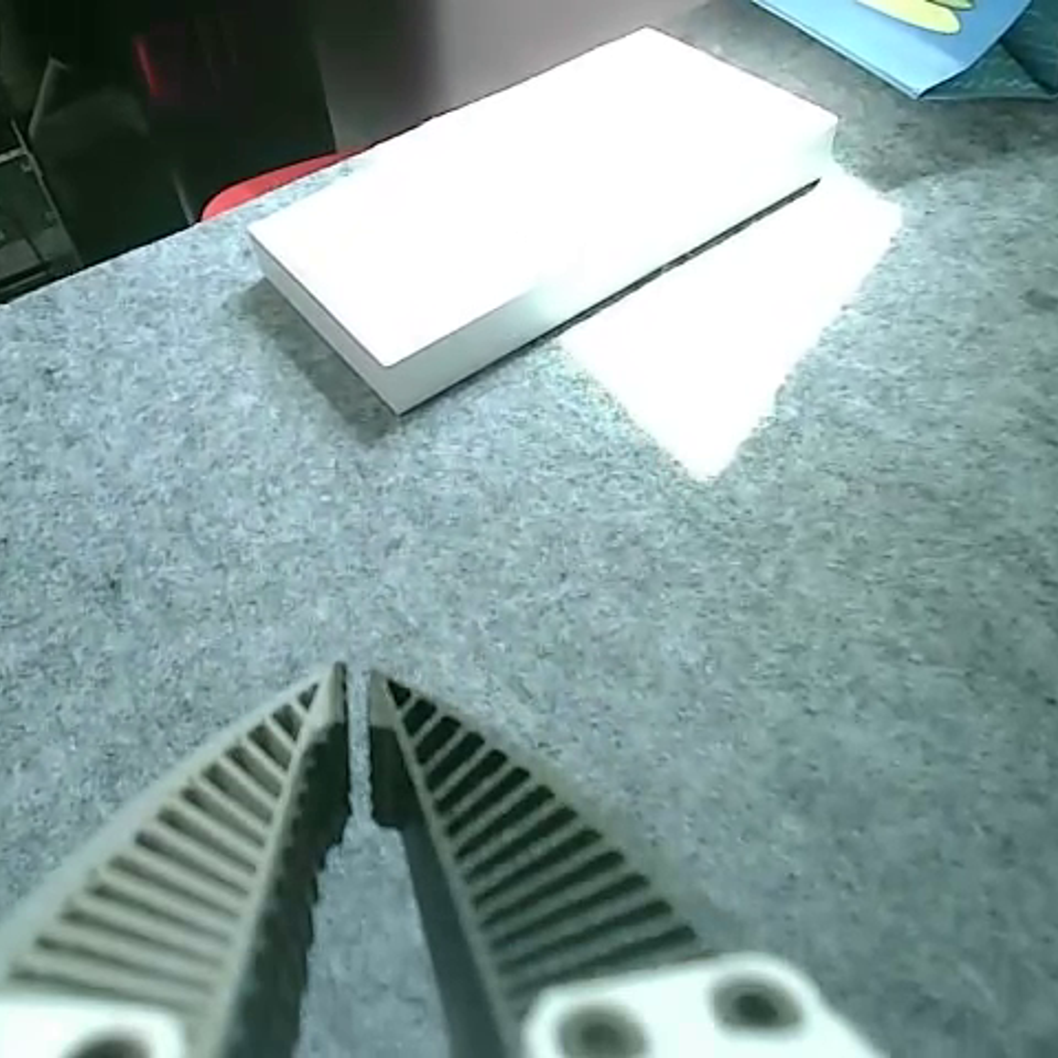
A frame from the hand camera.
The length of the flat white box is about 190 millimetres.
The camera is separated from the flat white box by 345 millimetres.
